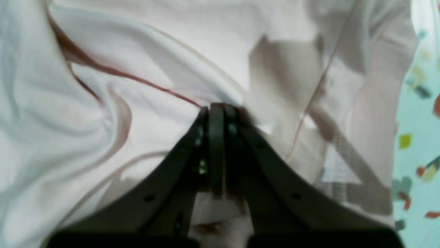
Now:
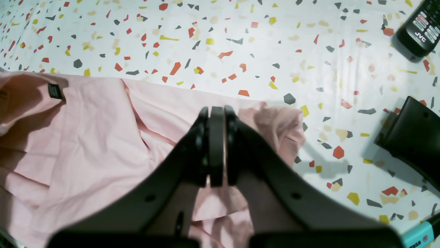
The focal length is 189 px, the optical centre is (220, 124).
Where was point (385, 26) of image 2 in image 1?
out of view
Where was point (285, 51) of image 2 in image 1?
out of view
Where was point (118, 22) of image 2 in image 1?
out of view
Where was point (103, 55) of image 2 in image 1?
out of view
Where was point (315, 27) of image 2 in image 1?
out of view
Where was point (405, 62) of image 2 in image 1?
out of view
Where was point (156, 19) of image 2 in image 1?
out of view
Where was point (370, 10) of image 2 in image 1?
out of view
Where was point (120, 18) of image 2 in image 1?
out of view
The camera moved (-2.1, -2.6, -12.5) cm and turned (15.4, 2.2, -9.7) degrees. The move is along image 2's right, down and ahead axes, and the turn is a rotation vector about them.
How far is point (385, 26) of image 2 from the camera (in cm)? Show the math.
In image 1: out of view, so can't triangulate
Depth by eye ≈ 24.1 cm
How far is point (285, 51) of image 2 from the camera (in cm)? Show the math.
In image 1: out of view, so can't triangulate
Depth by eye ≈ 24.4 cm
